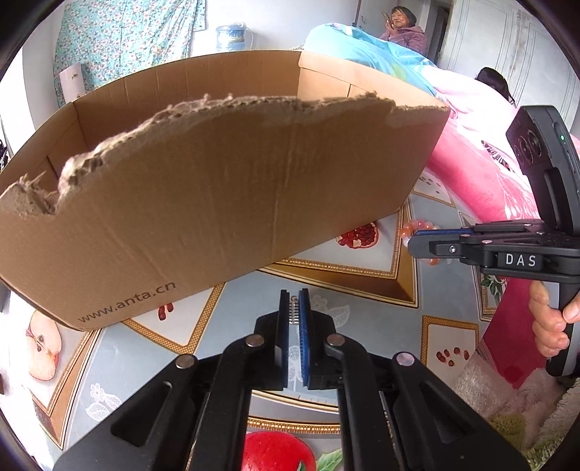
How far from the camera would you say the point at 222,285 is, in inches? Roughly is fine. The depth is 5 inches.
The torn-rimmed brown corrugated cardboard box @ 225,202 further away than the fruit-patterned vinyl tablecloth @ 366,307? No.
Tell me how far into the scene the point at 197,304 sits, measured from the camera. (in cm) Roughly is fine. Around 13 centimeters.
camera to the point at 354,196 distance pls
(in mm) Approximately 136 millimeters.
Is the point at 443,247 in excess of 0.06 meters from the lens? Yes.
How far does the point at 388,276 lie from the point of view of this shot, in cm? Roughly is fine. About 15 centimeters.
